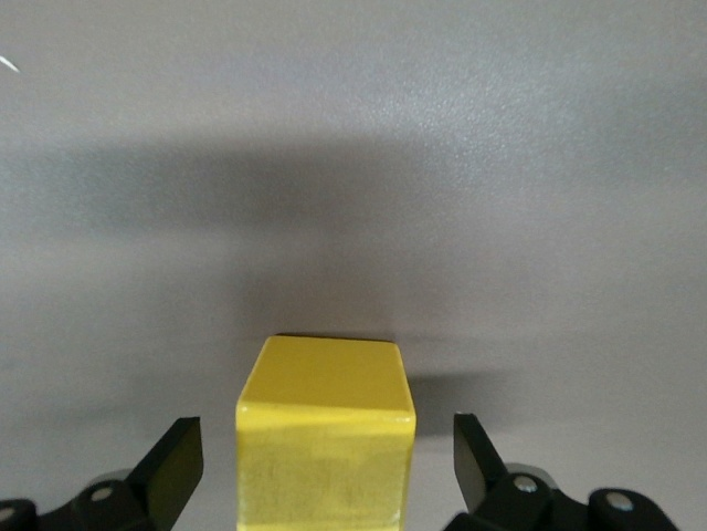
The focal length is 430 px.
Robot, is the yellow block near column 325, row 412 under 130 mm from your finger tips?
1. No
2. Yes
2
